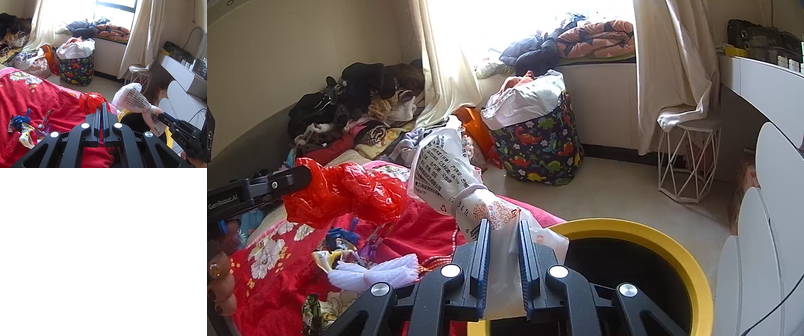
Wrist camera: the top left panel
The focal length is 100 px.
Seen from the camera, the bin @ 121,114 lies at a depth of 37.2 cm.
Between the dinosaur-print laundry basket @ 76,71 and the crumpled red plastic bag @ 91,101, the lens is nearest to the crumpled red plastic bag.
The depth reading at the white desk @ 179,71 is 64.3 cm.
